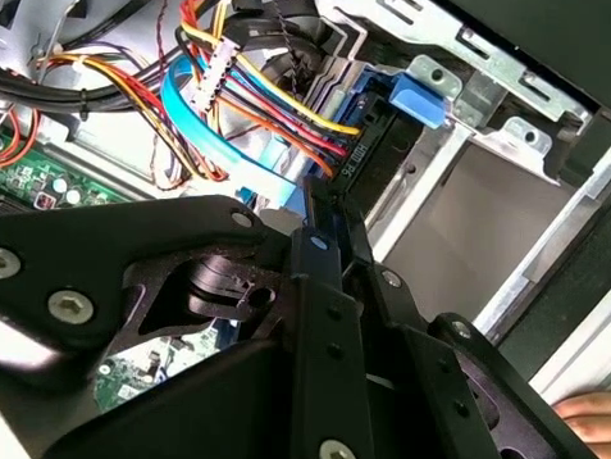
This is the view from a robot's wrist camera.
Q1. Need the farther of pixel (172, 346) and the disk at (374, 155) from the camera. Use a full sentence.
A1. Ranking pixel (172, 346) and the disk at (374, 155) by depth, the farther comes out as pixel (172, 346).

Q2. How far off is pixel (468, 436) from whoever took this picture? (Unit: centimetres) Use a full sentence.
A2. From the lens, pixel (468, 436) is about 7.9 cm away.

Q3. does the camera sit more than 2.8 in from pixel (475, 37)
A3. Yes

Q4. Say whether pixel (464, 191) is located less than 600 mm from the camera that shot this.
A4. Yes

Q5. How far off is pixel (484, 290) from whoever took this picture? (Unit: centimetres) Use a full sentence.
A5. Looking through the camera, pixel (484, 290) is about 21.5 cm away.

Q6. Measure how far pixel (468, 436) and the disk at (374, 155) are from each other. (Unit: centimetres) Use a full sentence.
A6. The vector from pixel (468, 436) to the disk at (374, 155) has a length of 10.4 cm.

